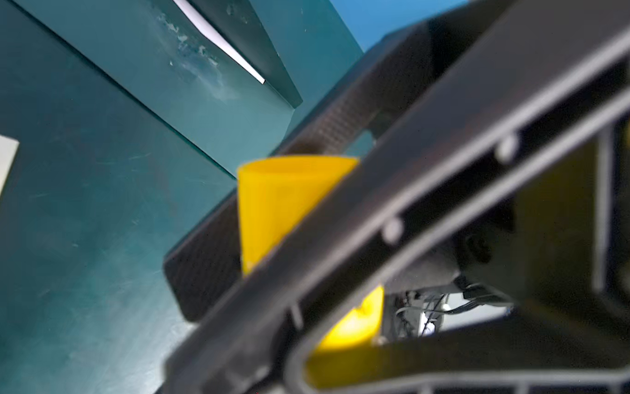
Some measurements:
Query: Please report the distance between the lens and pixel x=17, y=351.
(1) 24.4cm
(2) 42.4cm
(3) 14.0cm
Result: 3
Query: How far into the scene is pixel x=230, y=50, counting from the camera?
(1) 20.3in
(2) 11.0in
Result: 2
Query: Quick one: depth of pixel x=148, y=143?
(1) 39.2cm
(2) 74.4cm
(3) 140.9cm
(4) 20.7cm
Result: 4
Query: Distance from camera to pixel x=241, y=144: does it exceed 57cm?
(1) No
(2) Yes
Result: 1
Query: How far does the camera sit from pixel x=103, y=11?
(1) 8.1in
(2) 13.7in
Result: 1
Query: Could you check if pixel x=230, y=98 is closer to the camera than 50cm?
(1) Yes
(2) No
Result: 1
